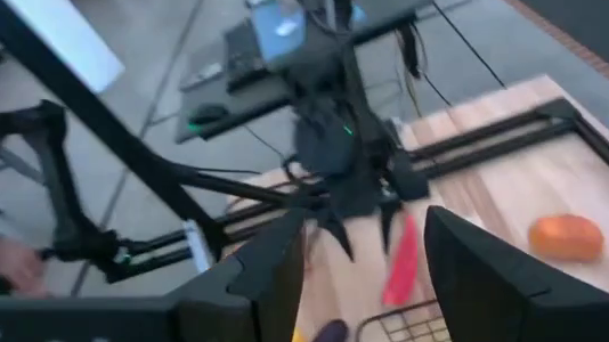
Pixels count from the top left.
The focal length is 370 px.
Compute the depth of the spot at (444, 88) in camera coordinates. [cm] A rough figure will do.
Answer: 224
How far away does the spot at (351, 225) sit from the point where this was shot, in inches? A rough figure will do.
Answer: 28
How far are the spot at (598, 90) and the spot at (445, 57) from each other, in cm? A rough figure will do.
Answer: 95
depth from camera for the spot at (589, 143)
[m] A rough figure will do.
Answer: 0.61
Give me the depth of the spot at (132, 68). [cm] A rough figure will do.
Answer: 440
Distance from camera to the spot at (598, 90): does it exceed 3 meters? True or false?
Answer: False.
